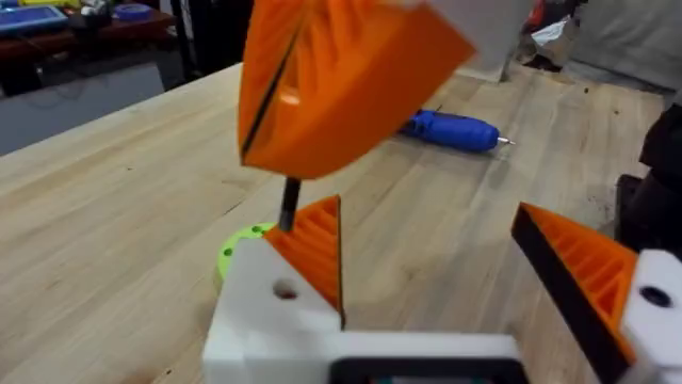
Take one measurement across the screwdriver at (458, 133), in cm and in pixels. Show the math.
Physical size ≈ 4.4 cm
Edges: (455, 147), (462, 117)
Apparent size = √((462 - 455)² + (147 - 117)²) = 31 px
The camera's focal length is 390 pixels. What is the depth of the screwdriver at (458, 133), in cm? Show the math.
Depth = focal length × physical size / apparent size = 390 × 4.4 / 31 = 55.4 cm
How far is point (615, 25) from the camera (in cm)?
79.0
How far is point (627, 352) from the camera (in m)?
0.099
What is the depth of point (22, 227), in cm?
40.6
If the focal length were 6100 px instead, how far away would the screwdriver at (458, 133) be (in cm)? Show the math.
Depth = focal length × physical size / apparent size = 6100 × 4.4 / 31 = 865.8 cm
